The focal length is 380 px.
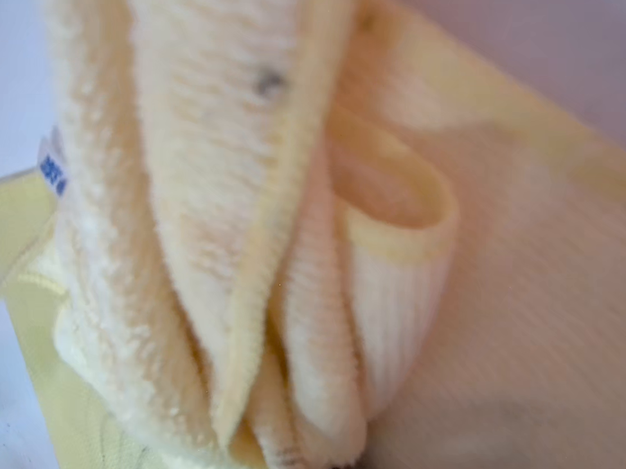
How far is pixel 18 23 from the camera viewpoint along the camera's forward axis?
15.1cm

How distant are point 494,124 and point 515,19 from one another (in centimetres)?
1.4

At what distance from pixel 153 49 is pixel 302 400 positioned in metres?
0.061

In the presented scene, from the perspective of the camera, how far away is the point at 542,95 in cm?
5.7

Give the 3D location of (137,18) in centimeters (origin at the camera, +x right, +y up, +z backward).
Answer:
(-2.3, 2.7, -5.2)

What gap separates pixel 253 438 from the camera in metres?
0.077

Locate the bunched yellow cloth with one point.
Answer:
(201, 176)

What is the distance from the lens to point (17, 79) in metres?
0.161

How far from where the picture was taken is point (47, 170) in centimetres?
15.7

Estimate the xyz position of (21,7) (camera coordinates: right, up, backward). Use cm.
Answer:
(-11.1, 8.0, -14.8)

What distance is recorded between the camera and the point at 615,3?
5.2 cm

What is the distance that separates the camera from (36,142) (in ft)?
0.532

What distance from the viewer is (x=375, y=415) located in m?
0.081
